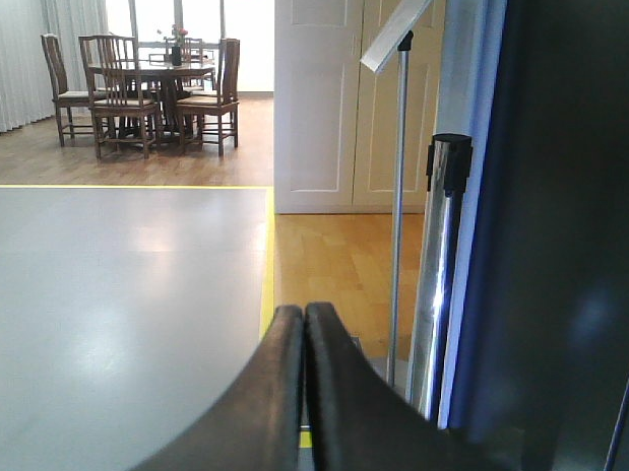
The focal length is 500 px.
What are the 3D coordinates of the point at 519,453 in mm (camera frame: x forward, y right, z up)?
(1037, 402, -427)

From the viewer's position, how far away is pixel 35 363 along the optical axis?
1732 mm

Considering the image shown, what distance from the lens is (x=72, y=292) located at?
214.1 centimetres

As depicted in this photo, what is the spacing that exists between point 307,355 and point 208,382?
1640mm

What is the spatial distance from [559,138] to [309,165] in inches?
80.32

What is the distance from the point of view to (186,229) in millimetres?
2739

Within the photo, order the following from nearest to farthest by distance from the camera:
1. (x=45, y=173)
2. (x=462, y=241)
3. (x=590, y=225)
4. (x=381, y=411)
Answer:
(x=381, y=411) < (x=590, y=225) < (x=462, y=241) < (x=45, y=173)

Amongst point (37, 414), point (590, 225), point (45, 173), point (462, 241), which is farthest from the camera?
point (45, 173)

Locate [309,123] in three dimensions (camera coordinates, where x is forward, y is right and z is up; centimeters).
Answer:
(271.9, -2.8, 60.8)

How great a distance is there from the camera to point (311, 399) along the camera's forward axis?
0.324 feet

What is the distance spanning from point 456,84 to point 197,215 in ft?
6.942

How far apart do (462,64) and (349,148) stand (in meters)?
1.789

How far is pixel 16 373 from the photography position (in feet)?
5.533

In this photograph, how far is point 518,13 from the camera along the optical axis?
895 millimetres

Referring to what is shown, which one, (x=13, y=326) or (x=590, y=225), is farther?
(x=13, y=326)

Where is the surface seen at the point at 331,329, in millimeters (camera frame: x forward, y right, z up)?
(106, 3, -19)

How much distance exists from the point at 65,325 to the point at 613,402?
1804mm

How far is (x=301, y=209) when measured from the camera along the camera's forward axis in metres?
2.903

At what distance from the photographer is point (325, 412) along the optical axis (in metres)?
0.078

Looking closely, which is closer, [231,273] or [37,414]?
[37,414]

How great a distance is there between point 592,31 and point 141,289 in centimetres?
188.6

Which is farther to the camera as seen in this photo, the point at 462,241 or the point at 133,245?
the point at 133,245

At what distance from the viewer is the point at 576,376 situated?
834 mm
